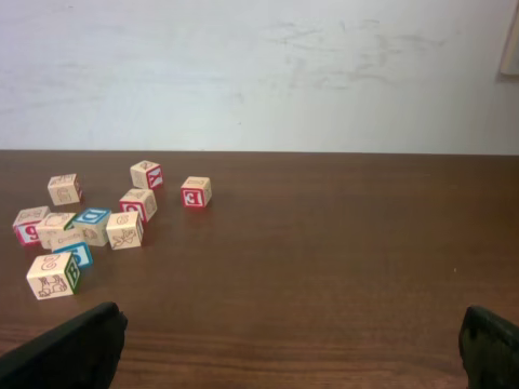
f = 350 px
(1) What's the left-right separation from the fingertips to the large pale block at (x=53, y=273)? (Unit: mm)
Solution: About 212mm left.
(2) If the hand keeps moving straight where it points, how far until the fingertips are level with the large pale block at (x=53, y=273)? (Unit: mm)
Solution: 179mm.
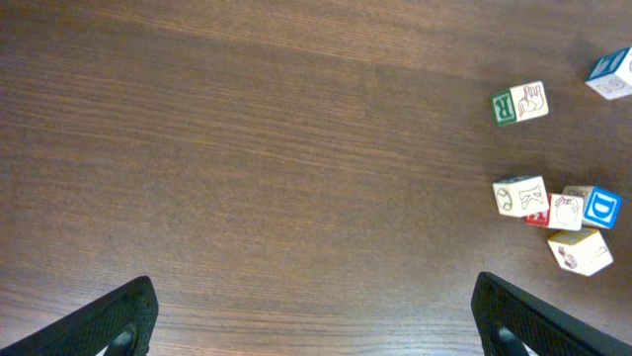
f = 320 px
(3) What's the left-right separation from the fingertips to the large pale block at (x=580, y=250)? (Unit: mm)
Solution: About 235mm right.
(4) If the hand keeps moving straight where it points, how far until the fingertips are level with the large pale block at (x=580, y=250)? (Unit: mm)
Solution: 155mm.
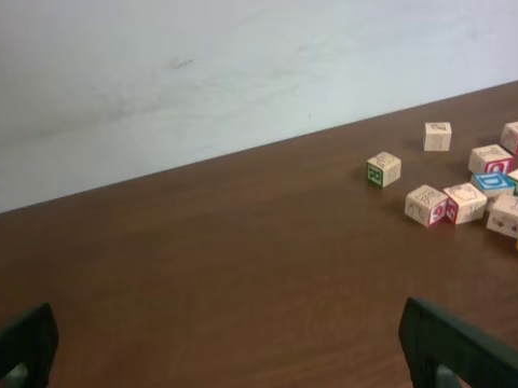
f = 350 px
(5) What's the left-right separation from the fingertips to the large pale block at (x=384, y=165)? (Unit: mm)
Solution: About 195mm right.
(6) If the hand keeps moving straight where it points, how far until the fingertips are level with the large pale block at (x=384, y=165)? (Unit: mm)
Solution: 343mm.
